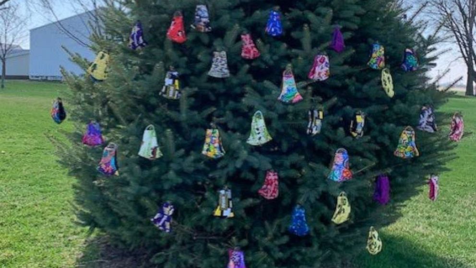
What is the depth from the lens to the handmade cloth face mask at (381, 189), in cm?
368.2
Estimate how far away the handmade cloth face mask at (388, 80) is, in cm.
353.1
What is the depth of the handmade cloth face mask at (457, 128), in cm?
386.7
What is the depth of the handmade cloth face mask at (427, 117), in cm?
361.6
